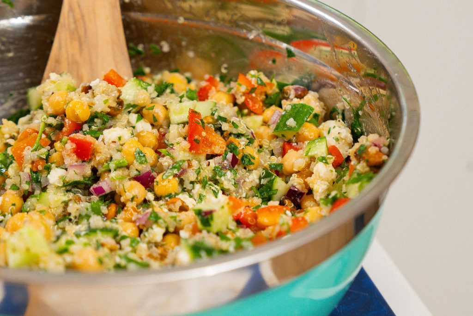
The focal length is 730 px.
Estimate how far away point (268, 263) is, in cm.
22.3
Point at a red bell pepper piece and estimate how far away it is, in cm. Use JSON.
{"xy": [203, 136], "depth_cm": 30.6}
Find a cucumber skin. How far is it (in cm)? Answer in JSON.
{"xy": [296, 116], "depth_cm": 32.2}
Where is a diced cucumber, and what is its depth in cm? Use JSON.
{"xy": [183, 110], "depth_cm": 31.9}
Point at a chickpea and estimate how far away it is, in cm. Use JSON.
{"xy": [86, 260], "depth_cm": 23.6}
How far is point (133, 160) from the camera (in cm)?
30.2
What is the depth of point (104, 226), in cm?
27.4
